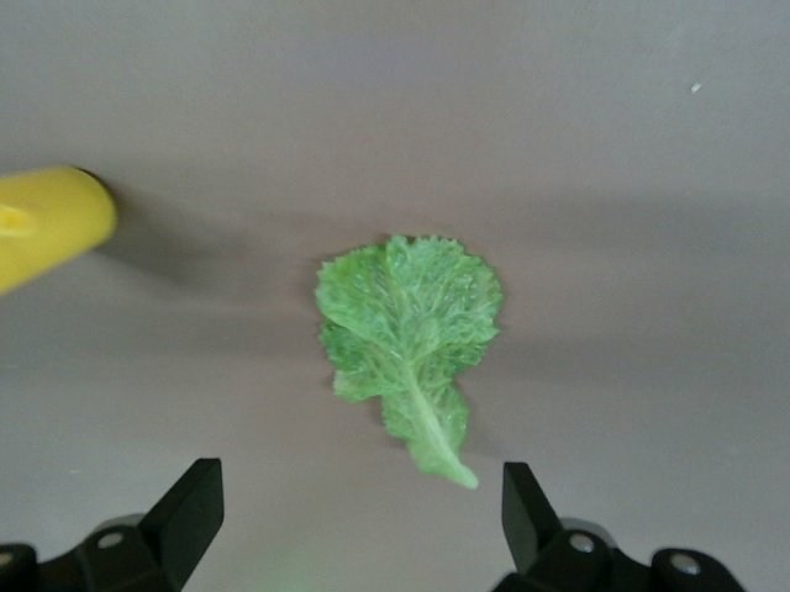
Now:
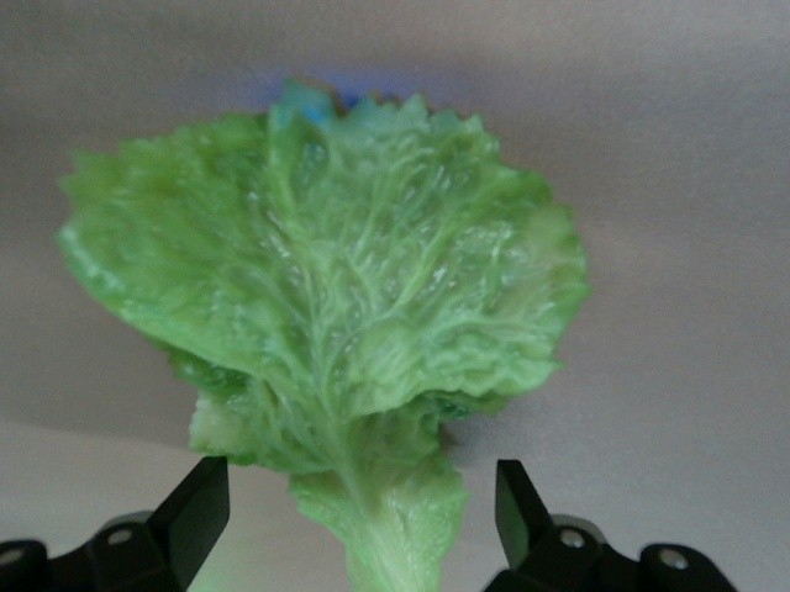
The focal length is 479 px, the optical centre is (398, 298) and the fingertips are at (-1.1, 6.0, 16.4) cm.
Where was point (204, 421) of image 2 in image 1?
[340, 383]
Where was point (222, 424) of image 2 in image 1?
[349, 384]
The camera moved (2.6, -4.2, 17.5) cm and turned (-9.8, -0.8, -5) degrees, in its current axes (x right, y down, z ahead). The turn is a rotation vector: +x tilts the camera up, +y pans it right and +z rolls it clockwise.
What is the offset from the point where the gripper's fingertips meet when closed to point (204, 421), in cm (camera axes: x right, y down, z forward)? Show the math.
Same point in image 1: (340, 383)
Lens distortion: small
Corrected for the turn = (340, 383) rotated by (9.8, 0.8, 5) degrees = (344, 295)
Parallax in x = 344 - 204 = 140 px
Pixels from centre = 344 - 398 = -54 px
Depth = (focal length * move right - pixels from centre * move ahead) / parallax = (479 * 2.6 - (-54) * 17.5) / 140 = (1245.4 - (-945)) / 140 = 2190.4 / 140 = 15.6 cm
Right of the camera = (x - centre x) * depth / focal length = (204 - 398) * 15.6 / 479 = -6.3 cm
Down from the camera = (y - centre y) * depth / focal length = (421 - 298) * 15.6 / 479 = 4.0 cm
From the fingertips = (right, down, depth) - fingertips = (-6.3, 4.0, 15.6) - (-1.1, 6.0, 16.4) = (-5.2, -2.0, -0.8) cm
Between the fingers? no
